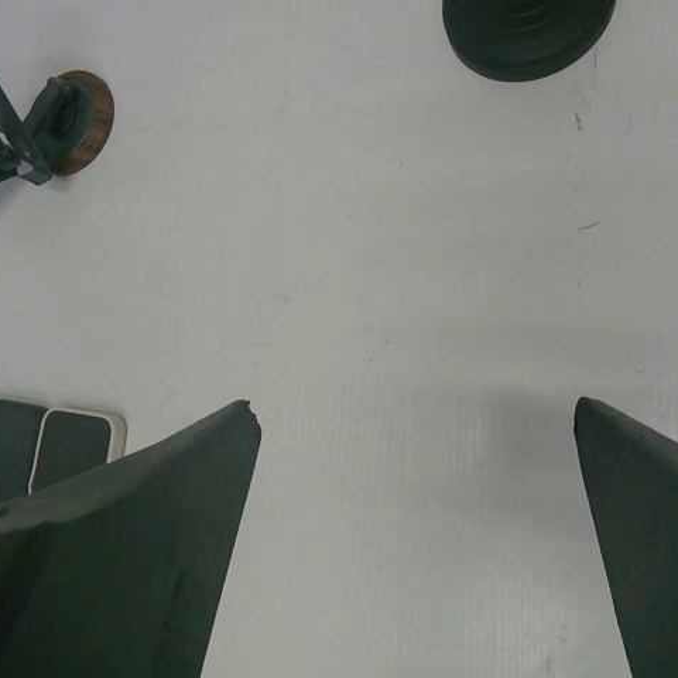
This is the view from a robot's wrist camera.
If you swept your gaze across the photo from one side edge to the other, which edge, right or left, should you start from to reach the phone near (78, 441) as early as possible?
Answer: Left.
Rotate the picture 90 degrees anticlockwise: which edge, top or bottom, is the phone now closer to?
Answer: Bottom.
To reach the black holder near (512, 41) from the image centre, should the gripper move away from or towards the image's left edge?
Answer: Away from.
